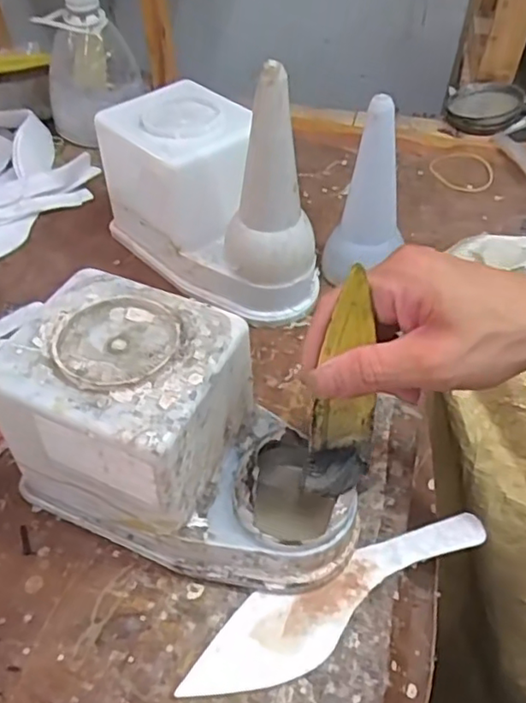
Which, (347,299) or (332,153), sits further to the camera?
(332,153)

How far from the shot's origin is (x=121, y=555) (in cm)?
35.8

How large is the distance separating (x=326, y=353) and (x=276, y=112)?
0.604 feet

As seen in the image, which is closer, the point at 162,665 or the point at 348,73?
the point at 162,665

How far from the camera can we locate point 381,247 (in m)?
0.499

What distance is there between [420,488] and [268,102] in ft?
0.961

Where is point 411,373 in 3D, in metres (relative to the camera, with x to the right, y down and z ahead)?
(0.066, 0.010, 0.271)

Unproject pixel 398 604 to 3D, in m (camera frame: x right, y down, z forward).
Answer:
(0.092, 0.172, 0.415)

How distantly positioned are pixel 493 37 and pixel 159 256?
47.2 cm

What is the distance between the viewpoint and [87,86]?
644mm

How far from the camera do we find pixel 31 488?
37.0 cm

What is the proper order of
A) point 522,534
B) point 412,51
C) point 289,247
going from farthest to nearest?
point 412,51 → point 522,534 → point 289,247

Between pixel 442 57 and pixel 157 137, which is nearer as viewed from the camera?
pixel 157 137

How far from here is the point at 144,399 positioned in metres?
0.294

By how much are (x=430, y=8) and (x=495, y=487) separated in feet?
2.631

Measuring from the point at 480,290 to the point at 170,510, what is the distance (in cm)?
18.5

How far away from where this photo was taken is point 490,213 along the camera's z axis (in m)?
0.592

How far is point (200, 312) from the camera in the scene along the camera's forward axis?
1.103ft

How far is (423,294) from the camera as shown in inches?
10.60

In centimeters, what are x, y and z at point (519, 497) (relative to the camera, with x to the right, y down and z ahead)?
(21.1, 12.0, 50.4)

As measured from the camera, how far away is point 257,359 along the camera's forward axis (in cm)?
46.9

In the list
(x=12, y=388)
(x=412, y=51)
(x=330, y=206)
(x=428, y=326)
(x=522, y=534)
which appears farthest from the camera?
(x=412, y=51)

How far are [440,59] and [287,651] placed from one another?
3.458 ft
